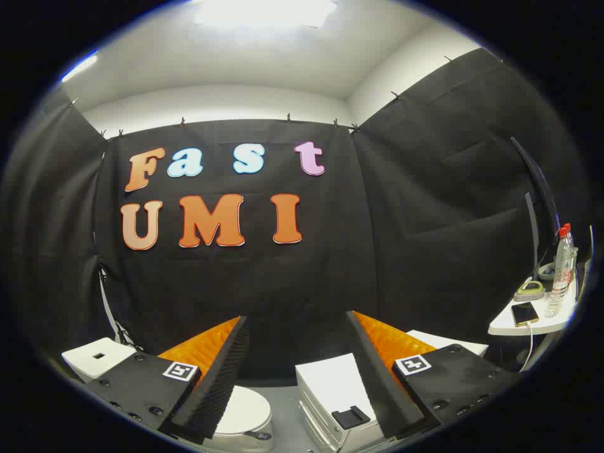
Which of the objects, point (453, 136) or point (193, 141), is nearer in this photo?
point (453, 136)

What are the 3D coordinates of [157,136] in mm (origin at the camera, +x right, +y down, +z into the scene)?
(-1093, -808, 1147)

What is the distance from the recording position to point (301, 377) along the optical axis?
0.483m

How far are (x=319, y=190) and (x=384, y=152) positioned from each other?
589 millimetres

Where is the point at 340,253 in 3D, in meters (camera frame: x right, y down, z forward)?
(0.248, 0.199, 1.290)

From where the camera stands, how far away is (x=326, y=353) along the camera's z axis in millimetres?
1142

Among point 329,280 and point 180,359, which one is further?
point 329,280

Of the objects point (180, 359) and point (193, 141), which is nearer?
point (180, 359)

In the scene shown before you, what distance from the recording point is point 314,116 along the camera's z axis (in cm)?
194.3

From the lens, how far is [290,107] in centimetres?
190.2

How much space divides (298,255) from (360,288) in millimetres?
481

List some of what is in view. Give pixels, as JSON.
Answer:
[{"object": "small white table", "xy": [510, 329]}, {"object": "clear water bottle", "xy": [561, 270]}]

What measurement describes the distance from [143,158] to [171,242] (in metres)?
0.776

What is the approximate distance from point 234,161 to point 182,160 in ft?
1.230

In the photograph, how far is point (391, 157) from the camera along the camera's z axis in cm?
128.0

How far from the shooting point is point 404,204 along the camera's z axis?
1.165 metres

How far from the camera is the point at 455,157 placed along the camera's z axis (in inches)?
33.14

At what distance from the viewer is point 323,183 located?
54.42 inches
